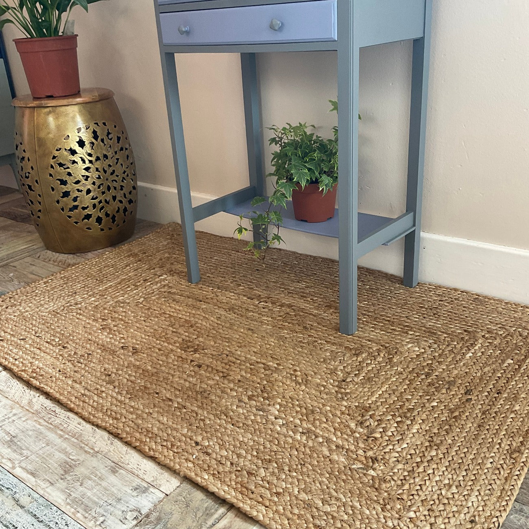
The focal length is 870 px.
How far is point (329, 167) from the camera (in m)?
2.08
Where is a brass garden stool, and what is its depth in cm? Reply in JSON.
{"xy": [76, 169], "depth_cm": 240.4}
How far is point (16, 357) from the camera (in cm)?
198.5
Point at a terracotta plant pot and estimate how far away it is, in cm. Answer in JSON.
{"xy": [51, 65], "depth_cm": 237.0}
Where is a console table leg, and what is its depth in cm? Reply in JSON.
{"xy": [348, 168], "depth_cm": 186.8}
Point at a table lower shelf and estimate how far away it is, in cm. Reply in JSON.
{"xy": [315, 227], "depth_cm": 210.0}
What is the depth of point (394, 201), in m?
2.18
